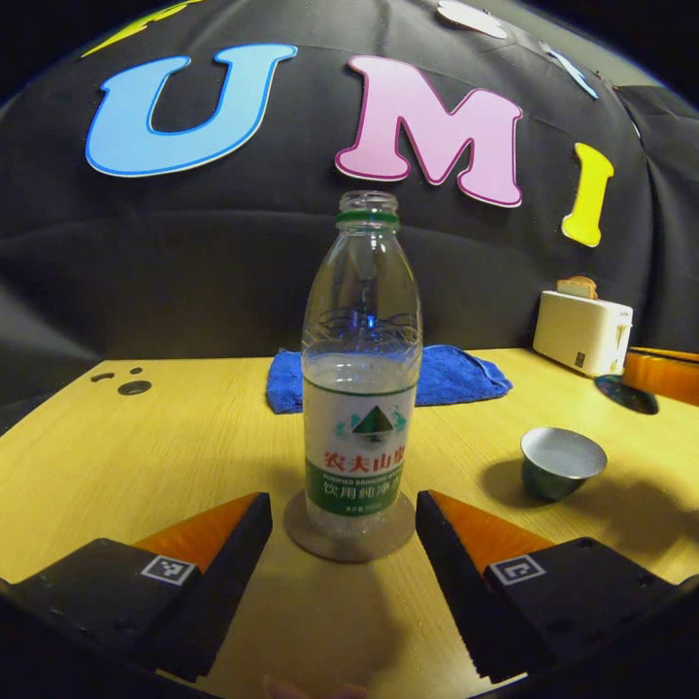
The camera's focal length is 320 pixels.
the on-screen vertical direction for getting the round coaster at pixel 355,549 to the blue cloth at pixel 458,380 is up
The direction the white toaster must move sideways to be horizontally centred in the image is left.
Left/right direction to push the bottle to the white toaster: right.
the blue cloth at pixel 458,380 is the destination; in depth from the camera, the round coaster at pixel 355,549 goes farther
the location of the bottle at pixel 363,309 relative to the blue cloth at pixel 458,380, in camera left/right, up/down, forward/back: 15.6 cm to the left, 6.1 cm up and 29.7 cm back
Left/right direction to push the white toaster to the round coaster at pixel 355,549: left.
